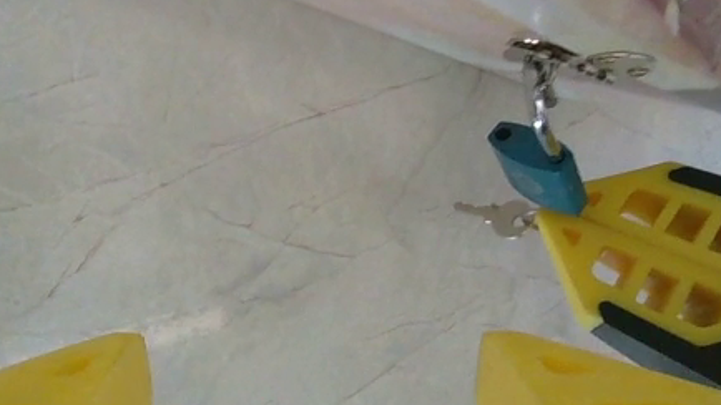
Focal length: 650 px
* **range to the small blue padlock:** 7.0 inches
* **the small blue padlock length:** 1.4 inches
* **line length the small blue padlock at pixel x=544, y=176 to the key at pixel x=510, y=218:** 1.7 inches
